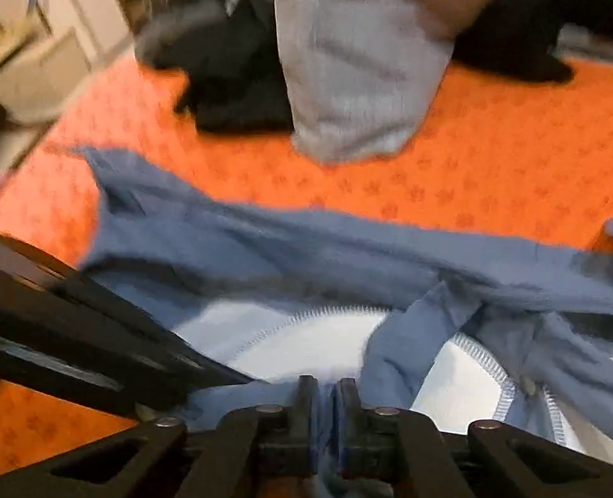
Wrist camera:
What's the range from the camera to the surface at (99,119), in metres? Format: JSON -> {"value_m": 0.43}
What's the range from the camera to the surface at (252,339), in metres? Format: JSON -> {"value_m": 0.22}
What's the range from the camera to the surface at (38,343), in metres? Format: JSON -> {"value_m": 0.11}
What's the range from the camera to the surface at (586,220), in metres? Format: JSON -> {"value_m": 0.24}
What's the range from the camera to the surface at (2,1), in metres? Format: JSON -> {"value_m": 2.21}
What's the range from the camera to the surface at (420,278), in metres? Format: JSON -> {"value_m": 0.20}
